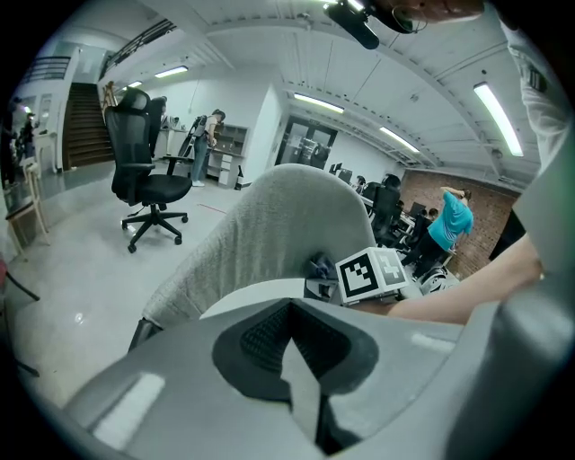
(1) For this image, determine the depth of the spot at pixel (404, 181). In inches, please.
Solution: 139.2 in.
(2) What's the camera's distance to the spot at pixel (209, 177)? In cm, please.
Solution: 263.4 cm.
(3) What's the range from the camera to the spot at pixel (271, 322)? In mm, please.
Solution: 75 mm.
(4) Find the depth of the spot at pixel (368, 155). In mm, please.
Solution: 3627 mm.
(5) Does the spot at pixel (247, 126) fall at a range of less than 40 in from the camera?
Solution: No.
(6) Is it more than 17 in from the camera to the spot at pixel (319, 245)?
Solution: No.
